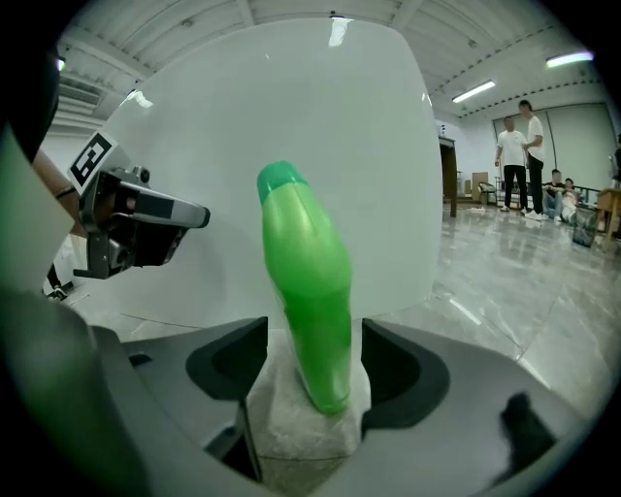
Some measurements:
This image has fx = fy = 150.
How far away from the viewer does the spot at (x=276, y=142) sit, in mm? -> It's about 171 mm away.
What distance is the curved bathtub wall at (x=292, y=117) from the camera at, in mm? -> The depth is 160 mm.
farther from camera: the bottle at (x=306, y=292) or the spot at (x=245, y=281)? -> The spot at (x=245, y=281) is farther.
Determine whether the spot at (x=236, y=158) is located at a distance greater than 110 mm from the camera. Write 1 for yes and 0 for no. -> 1
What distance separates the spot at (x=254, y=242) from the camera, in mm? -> The camera is 211 mm from the spot at (x=254, y=242).
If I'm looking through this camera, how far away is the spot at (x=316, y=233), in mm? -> 88 mm or so.
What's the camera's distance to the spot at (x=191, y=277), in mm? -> Close to 223 mm.
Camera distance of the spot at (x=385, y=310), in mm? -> Its depth is about 255 mm.
